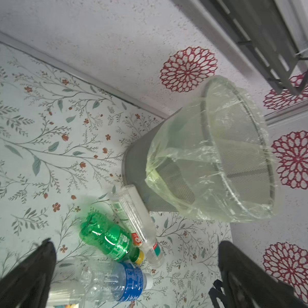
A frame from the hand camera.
**Which way is the green bottle near (106, 240) from the gripper, left or right?**
left

**What is the fingertip distance to the bin near (136, 162), in millimeters? Leave out the unit.**
346

**the depth at the green bottle near (106, 240), in millimeters? Leave out the unit.**
353

